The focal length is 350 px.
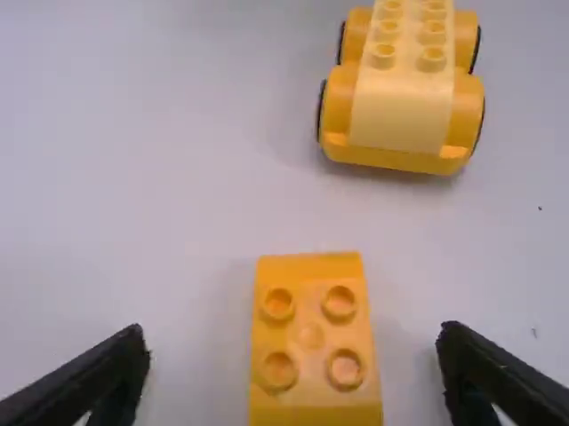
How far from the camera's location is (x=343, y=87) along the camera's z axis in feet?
0.416

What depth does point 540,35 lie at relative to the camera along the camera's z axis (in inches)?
7.45

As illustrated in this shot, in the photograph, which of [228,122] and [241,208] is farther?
[228,122]

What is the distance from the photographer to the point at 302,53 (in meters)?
0.196

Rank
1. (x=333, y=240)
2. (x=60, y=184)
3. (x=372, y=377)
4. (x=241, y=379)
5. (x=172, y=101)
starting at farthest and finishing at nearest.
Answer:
(x=172, y=101) > (x=60, y=184) > (x=333, y=240) > (x=241, y=379) > (x=372, y=377)

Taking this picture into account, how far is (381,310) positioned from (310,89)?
4.65 inches

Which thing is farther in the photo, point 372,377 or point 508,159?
point 508,159

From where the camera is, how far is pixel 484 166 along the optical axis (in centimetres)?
14.2

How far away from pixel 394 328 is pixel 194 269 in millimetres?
72

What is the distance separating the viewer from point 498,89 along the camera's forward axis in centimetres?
16.7

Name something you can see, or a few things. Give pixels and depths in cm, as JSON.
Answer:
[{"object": "studded block", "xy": [311, 337], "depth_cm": 8.8}]

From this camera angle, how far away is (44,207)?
0.148 meters

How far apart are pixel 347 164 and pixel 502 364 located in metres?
0.097

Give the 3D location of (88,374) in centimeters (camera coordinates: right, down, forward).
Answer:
(-4.0, 3.1, 6.7)

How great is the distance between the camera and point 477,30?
0.482ft

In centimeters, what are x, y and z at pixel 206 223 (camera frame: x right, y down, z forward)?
(-3.4, 0.3, 13.7)

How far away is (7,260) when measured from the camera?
13.5 centimetres

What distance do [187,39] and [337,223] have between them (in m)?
0.163
